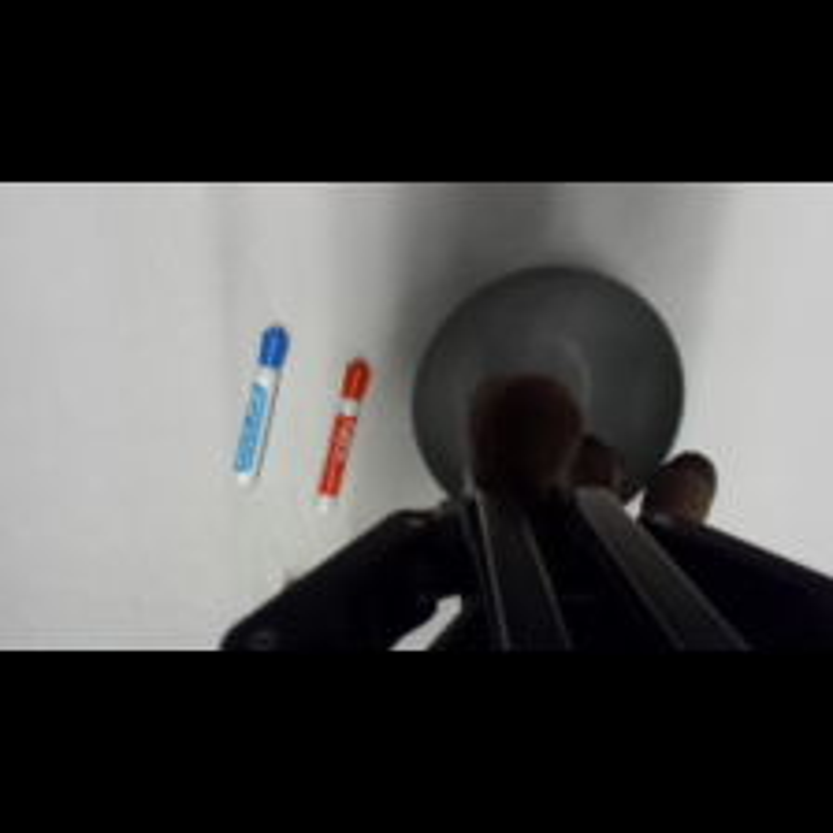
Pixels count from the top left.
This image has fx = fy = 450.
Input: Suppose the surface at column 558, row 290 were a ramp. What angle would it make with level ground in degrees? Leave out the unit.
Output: 62
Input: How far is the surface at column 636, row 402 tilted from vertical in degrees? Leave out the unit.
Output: 33
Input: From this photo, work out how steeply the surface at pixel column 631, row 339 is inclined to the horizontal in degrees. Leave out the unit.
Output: 62
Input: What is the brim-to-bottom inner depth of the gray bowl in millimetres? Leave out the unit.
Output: 55
